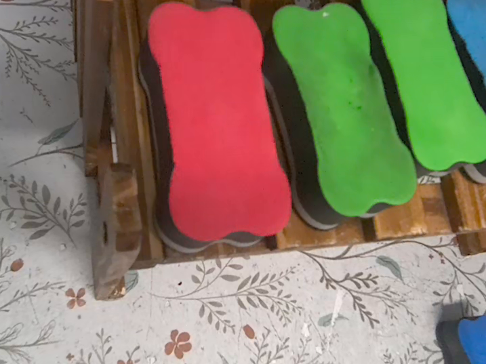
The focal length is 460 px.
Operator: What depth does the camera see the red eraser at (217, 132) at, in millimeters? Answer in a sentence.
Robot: From the lens, the red eraser at (217, 132) is about 131 mm away.
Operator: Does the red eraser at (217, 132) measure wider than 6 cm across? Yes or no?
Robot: no
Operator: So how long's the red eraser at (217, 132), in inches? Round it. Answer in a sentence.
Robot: Physically, the red eraser at (217, 132) is about 3 in in length.
